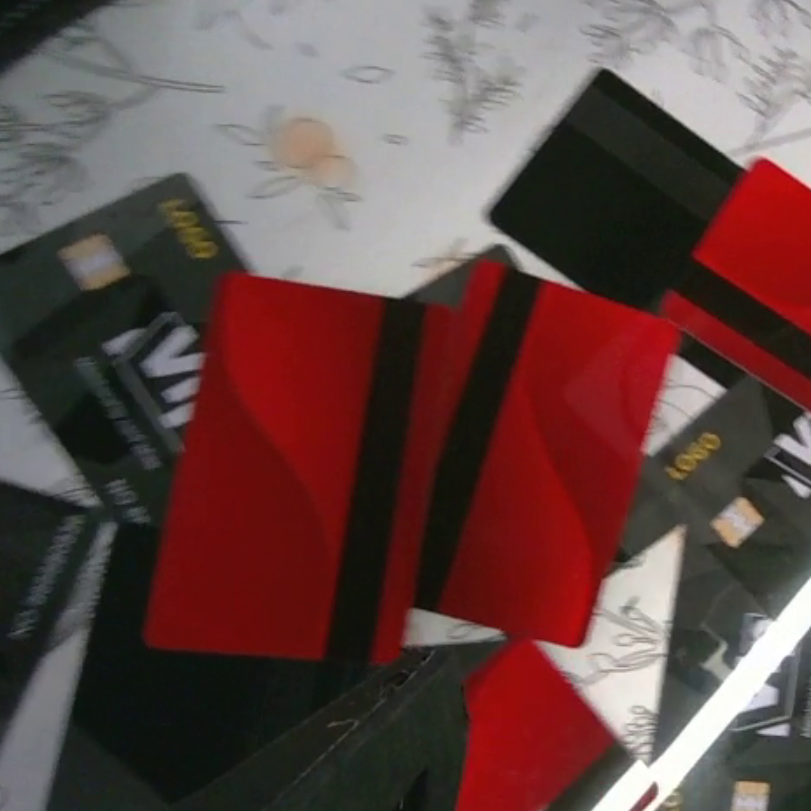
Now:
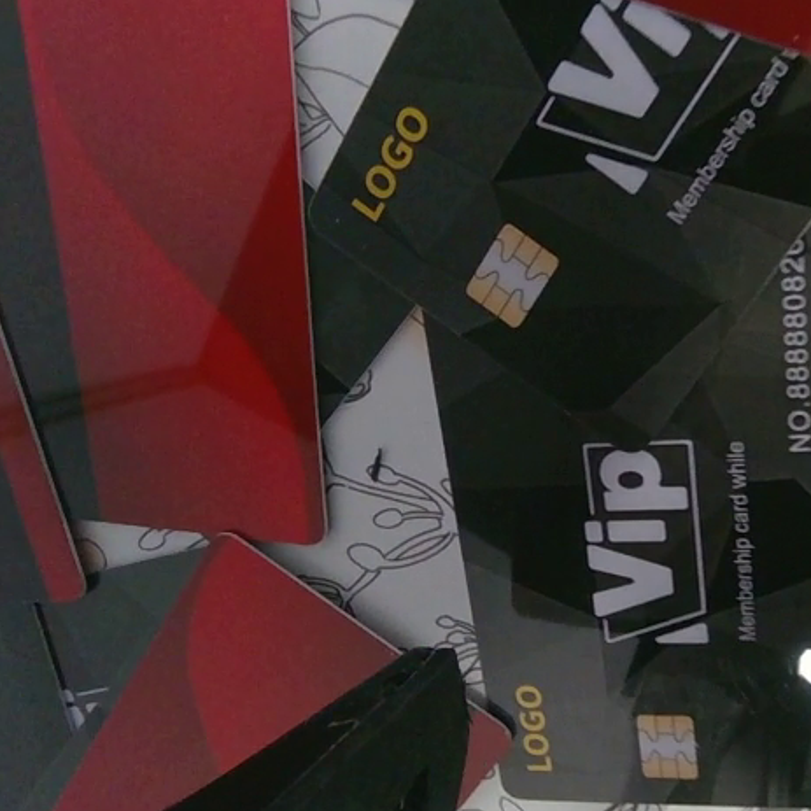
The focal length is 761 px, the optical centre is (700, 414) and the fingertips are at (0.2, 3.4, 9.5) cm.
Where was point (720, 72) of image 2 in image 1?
out of view
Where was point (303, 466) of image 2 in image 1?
[586, 602]
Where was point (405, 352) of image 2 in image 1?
[665, 546]
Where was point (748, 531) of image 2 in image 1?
out of view
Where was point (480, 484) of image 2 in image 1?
[688, 627]
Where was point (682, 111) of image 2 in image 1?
out of view
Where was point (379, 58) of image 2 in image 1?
[701, 408]
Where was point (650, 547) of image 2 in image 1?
[769, 676]
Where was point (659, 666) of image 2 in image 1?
[756, 749]
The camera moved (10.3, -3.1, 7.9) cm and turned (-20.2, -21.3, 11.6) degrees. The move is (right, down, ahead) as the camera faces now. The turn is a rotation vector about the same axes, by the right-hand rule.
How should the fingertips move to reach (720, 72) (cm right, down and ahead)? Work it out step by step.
Match in image 1: out of view, so can't triangulate
Depth: about 8.8 cm
Right of the camera = (x - centre x) * depth / focal length = (720 - 700) * 8.8 / 761 = 0.2 cm
Down from the camera = (y - centre y) * depth / focal length = (72 - 414) * 8.8 / 761 = -4.0 cm
From the fingertips = (right, down, depth) - fingertips = (0.2, -4.0, 8.8) - (0.2, 3.4, 9.5) = (0.0, -7.4, -0.7) cm
If I closed now, would that point be between the fingertips? no
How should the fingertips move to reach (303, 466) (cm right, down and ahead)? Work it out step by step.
Match in image 1: (586, 602)
Lens distortion: small
Corrected for the turn = (586, 602) rotated by (20.2, 21.3, -11.6) degrees = (886, 319)
Shift in x = 886 - 303 = 583 px
Pixels from centre = 886 - 700 = 186 px
Depth = (focal length * move right - pixels from centre * move ahead) / shift = (761 * 10.3 - 186 * 7.9) / 583 = (7838.3 - 1469.4) / 583 = 6368.9 / 583 = 10.9 cm
Right of the camera = (x - centre x) * depth / focal length = (303 - 700) * 10.9 / 761 = -5.7 cm
Down from the camera = (y - centre y) * depth / focal length = (466 - 414) * 10.9 / 761 = 0.7 cm
From the fingertips = (right, down, depth) - fingertips = (-5.7, 0.7, 10.9) - (0.2, 3.4, 9.5) = (-5.9, -2.7, 1.4) cm
If I closed now, would that point be between the fingertips? no
